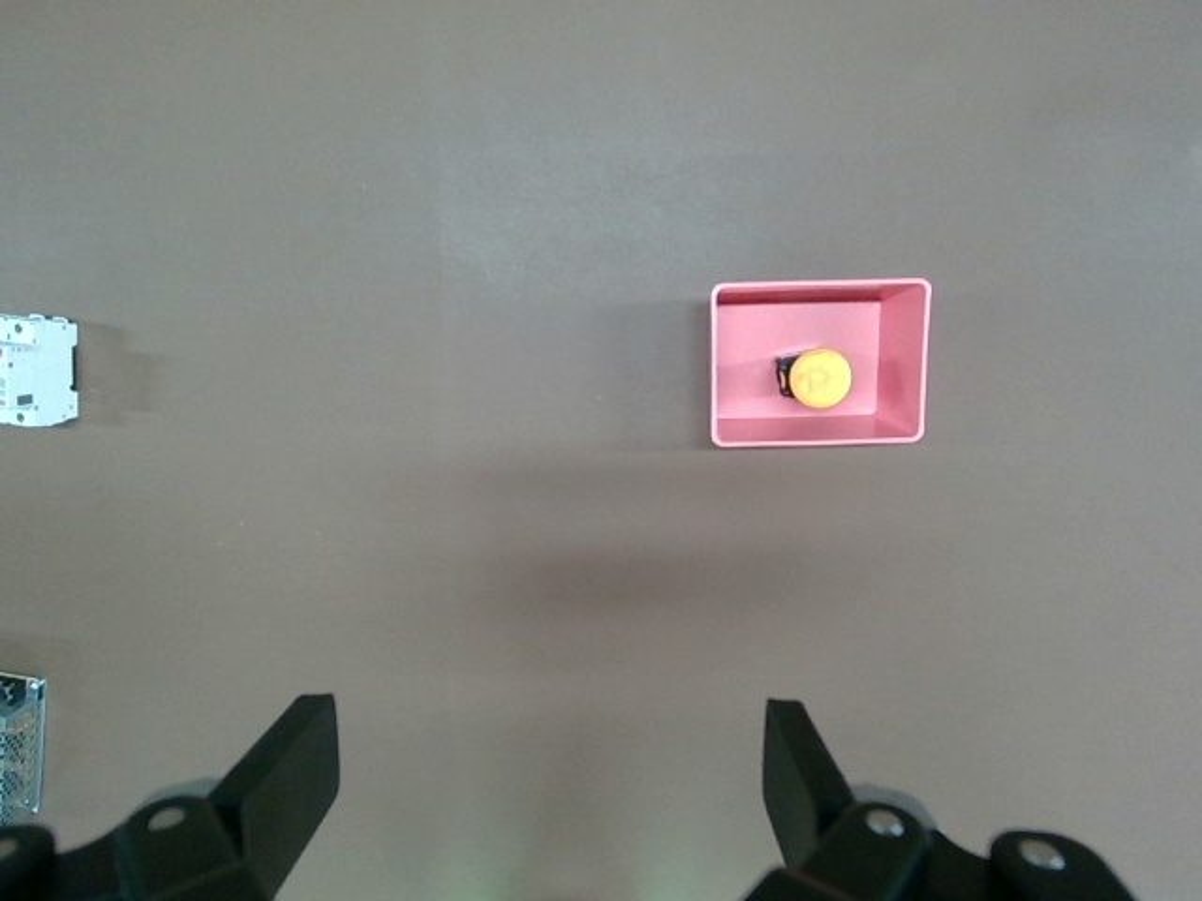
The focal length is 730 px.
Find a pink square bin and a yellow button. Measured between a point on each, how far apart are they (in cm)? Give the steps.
Pink square bin: pixel (874, 320), depth ~ 54.1 cm
Yellow button: pixel (819, 374), depth ~ 46.9 cm
Difference in the image plane ~ 7.9 cm
Depth difference = 54.1 - 46.9 = 7.2 cm
Distance = sqrt(difference in the image plane**2 + depth difference**2) = sqrt(7.9**2 + 7.2**2) = 10.7 cm
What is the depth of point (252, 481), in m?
0.573
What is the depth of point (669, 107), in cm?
51.8
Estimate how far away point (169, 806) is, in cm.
11.2
